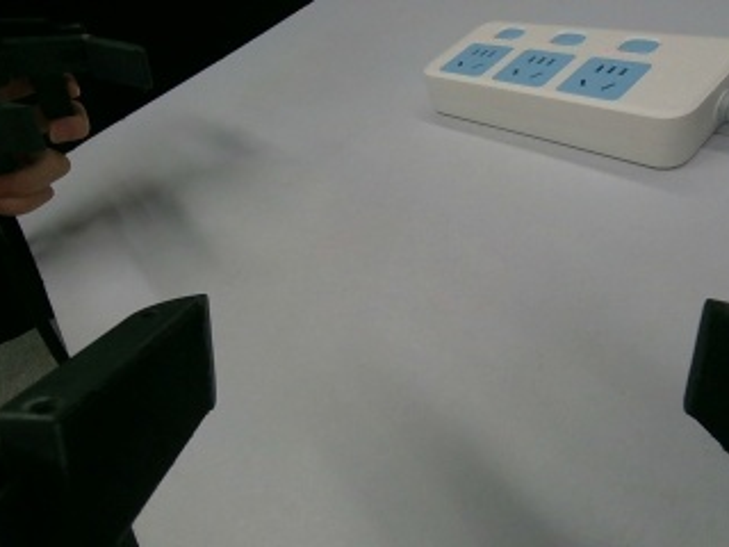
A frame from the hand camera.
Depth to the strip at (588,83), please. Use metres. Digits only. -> 0.234
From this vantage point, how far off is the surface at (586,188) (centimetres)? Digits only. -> 23.1
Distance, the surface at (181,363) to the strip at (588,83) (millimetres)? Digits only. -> 233
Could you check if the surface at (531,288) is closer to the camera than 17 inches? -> Yes
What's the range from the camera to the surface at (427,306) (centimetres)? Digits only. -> 22.0
